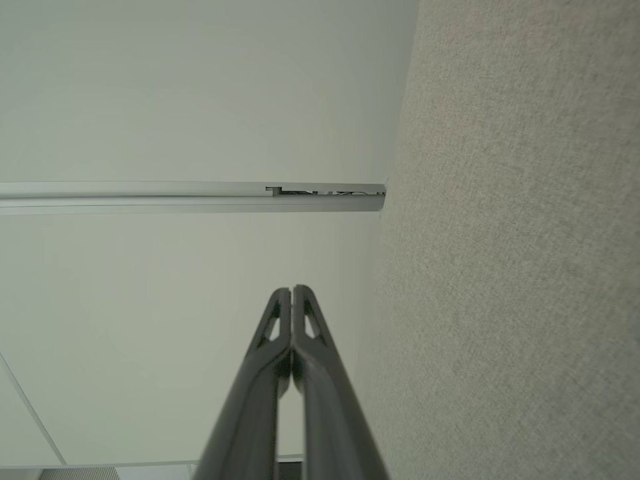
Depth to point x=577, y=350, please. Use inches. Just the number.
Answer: 5.6
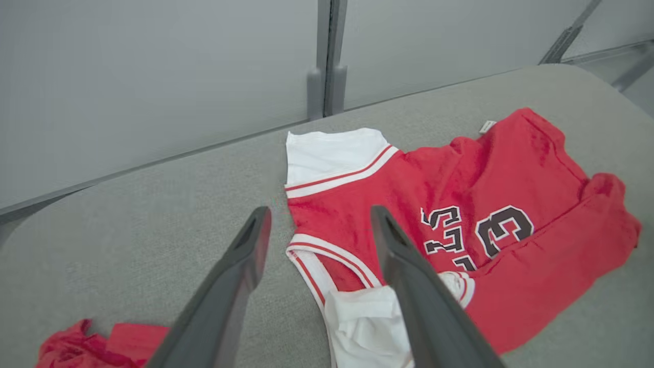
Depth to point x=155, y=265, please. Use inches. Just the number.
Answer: 10.2
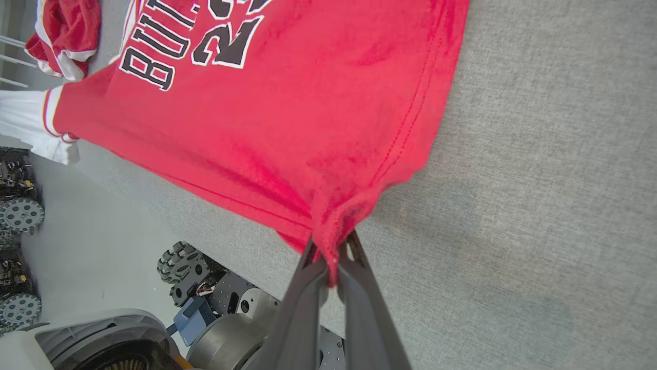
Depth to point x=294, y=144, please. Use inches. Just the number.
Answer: 6.7
